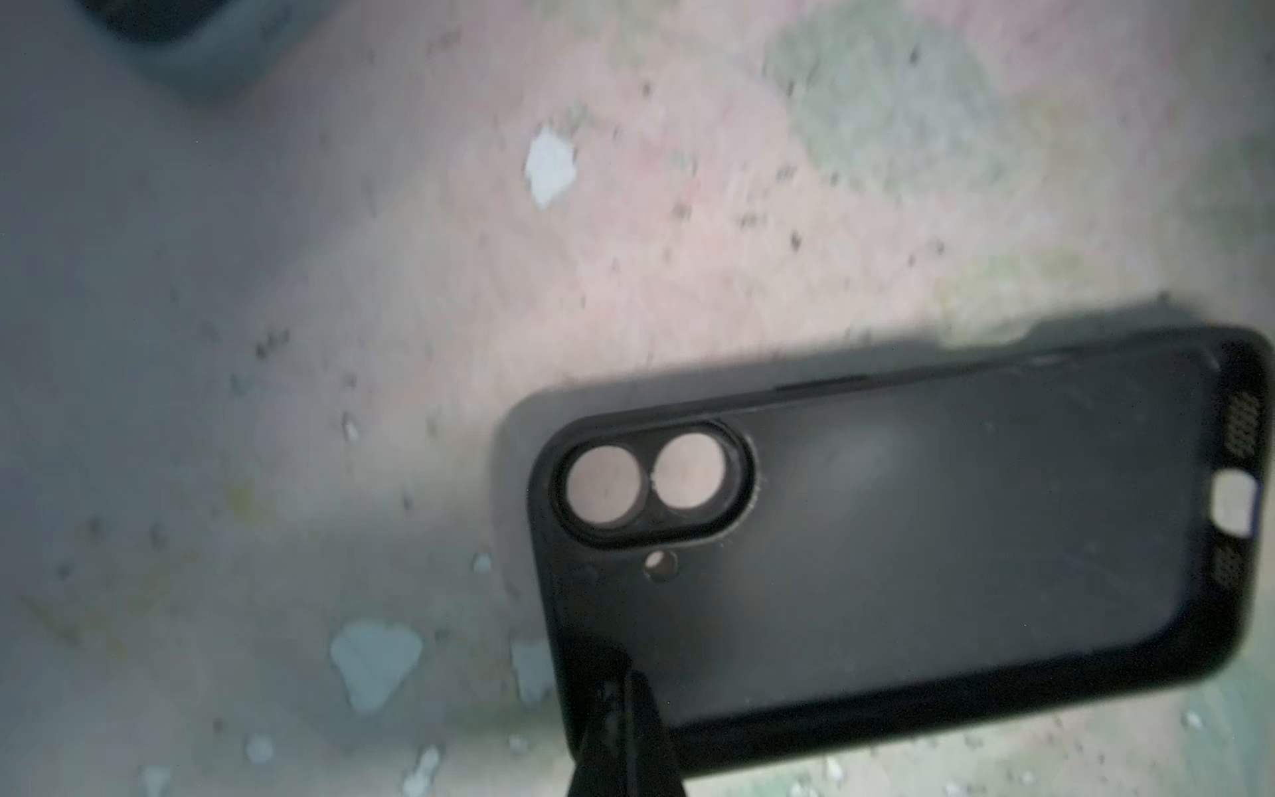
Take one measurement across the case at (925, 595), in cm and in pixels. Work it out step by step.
Actual size ≈ 7.8 cm
Edge pixels: (882, 371), (951, 729)
Size in pixels = √((951 − 882)² + (729 − 371)²) = 365 px
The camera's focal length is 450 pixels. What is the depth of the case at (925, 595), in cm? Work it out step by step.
Depth = focal length × actual size ÷ size in pixels = 450 × 7.8 ÷ 365 = 9.6 cm
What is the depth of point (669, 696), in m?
0.10
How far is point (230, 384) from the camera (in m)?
0.08
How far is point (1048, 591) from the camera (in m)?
0.10
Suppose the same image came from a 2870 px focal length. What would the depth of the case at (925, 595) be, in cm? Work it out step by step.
Depth = focal length × actual size ÷ size in pixels = 2870 × 7.8 ÷ 365 = 61.3 cm
